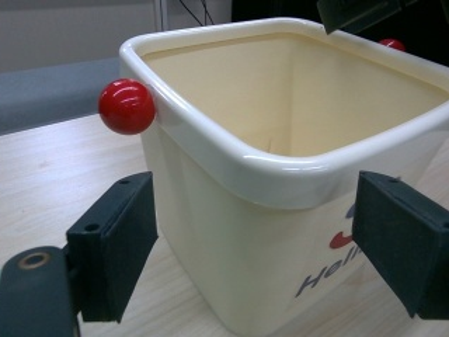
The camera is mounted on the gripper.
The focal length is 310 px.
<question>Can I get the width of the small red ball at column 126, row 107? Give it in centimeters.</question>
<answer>Roughly 2.4 centimeters.</answer>
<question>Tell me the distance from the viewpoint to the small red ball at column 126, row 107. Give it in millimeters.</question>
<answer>The depth is 138 millimeters.</answer>
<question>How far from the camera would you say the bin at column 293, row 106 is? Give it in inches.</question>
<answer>Maybe 11.0 inches.</answer>
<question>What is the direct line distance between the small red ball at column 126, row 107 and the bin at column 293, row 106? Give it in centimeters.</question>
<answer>Roughly 17.8 centimeters.</answer>
